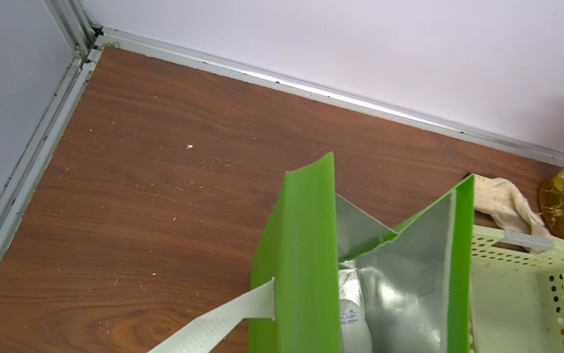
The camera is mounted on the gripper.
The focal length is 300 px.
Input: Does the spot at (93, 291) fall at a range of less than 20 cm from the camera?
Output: No
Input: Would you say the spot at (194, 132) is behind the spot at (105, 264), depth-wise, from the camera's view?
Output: Yes
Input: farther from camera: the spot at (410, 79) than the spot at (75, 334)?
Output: Yes
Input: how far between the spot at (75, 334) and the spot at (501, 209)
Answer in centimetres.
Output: 62.0 cm
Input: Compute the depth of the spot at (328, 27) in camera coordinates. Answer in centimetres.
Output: 47.0 cm
